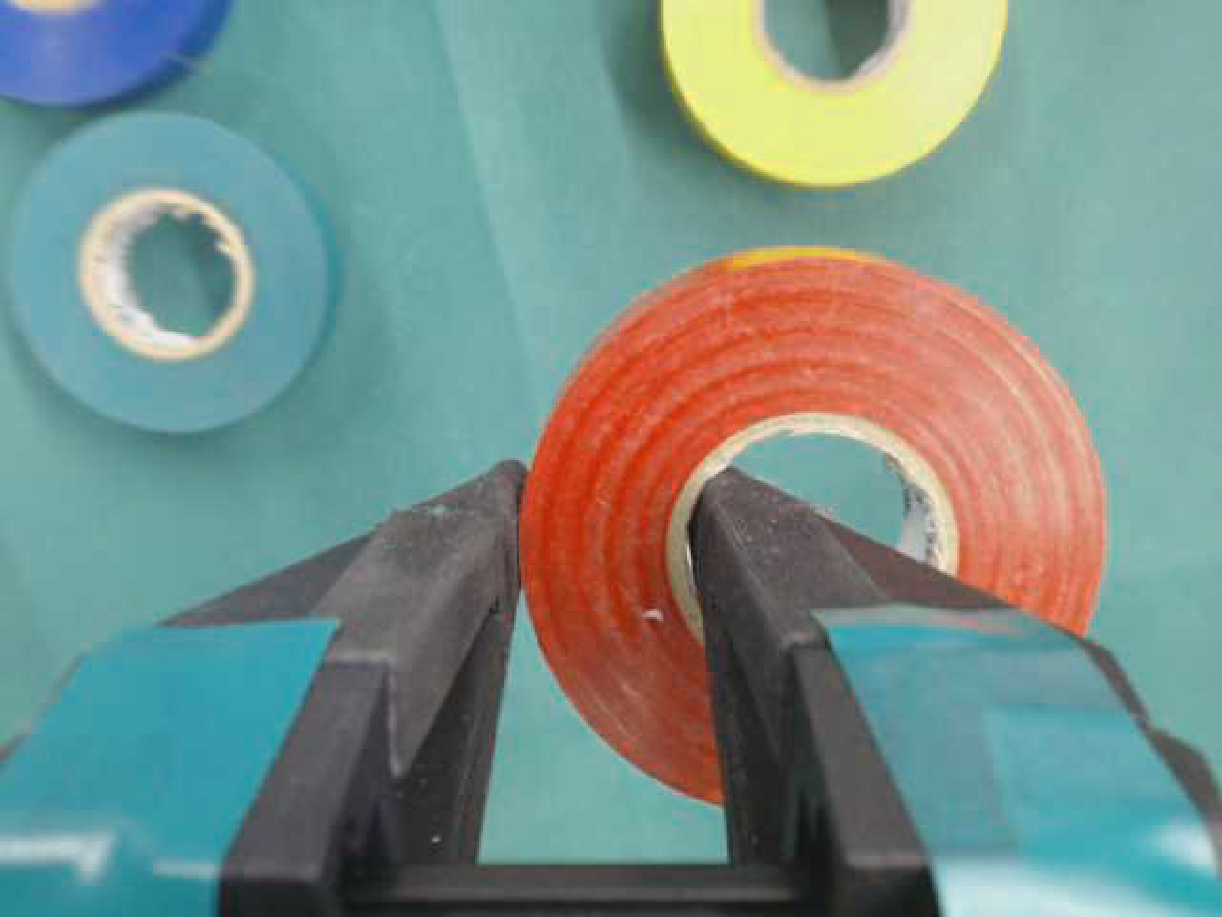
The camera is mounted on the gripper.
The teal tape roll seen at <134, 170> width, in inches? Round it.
~3 inches

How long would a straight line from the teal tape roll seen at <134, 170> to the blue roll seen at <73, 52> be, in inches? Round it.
~1 inch

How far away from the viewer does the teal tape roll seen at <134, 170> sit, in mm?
~269 millimeters

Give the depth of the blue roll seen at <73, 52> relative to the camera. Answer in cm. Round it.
~26 centimeters

